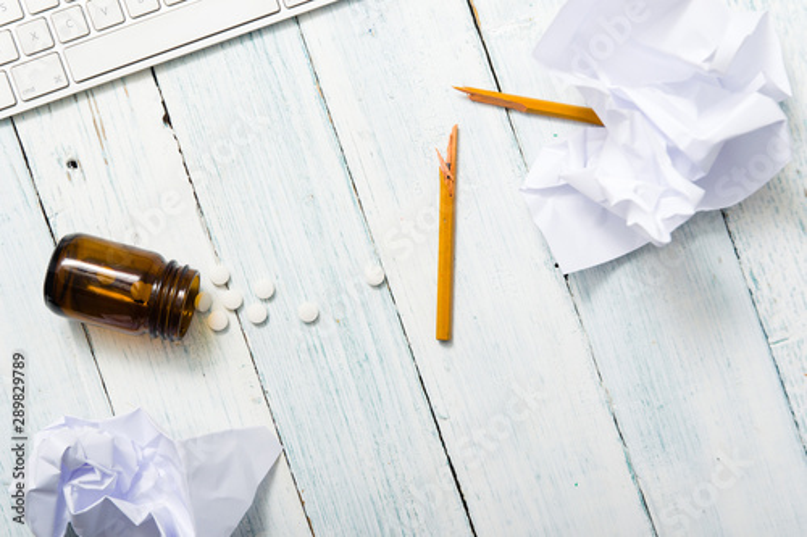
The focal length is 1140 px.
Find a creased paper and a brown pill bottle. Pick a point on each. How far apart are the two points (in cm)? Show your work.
Creased paper: at (142, 478), depth ≈ 55.6 cm
Brown pill bottle: at (121, 287), depth ≈ 54.7 cm
Gap across the image ≈ 9.4 cm
Depth gap = 55.6 - 54.7 = 0.9 cm
Straight-line distance = √(gap across the image² + depth gap²) = √(9.4² + 0.9²) = 9.4 cm
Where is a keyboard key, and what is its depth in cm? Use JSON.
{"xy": [39, 76], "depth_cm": 55.7}
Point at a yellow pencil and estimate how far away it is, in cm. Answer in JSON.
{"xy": [447, 239], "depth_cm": 56.3}
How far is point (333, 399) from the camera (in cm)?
57.3
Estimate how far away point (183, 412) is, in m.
0.572
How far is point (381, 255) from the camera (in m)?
0.570
